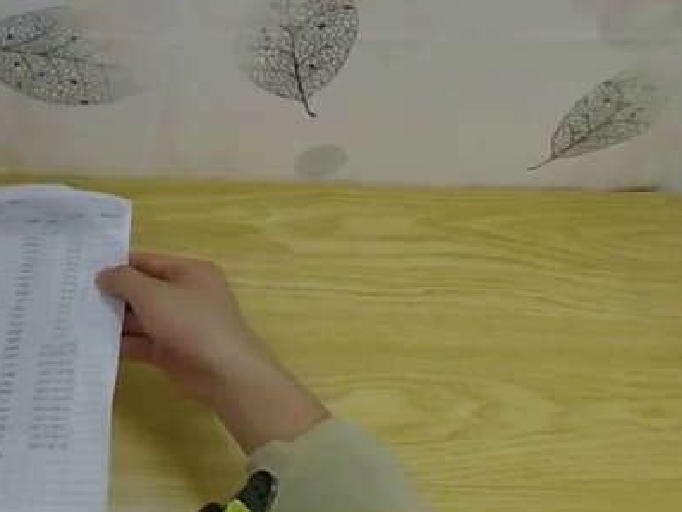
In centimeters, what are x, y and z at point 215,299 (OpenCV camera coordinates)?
(-7.4, 2.9, 49.2)

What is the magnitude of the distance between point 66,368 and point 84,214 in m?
0.13

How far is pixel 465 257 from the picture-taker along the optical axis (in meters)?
0.72

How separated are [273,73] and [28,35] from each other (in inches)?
7.35

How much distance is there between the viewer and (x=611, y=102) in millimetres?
725

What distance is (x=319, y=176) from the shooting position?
2.431 ft

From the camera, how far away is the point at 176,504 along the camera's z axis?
1.694 feet

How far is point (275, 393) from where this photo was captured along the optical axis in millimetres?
451

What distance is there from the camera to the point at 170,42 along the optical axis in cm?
56.9

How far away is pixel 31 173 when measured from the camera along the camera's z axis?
2.173 ft

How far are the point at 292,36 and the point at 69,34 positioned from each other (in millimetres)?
159

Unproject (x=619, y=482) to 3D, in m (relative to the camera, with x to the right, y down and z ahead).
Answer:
(0.171, 0.163, 0.627)

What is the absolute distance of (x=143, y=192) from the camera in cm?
71.2

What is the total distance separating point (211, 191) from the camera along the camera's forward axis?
729 millimetres

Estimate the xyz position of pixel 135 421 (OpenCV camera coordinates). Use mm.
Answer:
(-139, 128, 557)
